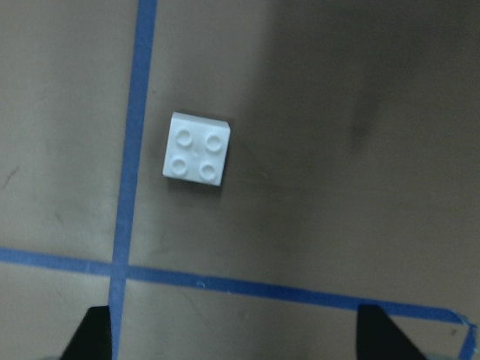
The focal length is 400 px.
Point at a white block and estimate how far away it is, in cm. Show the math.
Location: (197, 140)
Edges: (190, 180), (202, 117)
Span in pixels = sqrt((202 - 190)^2 + (180 - 117)^2) = 64 px
Physical span ≈ 3.4 cm
Distance = focal length * physical span / span in pixels = 400 * 3.4 / 64 = 21.2 cm
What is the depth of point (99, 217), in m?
0.227
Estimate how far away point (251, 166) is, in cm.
22.0
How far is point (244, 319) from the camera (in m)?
0.244
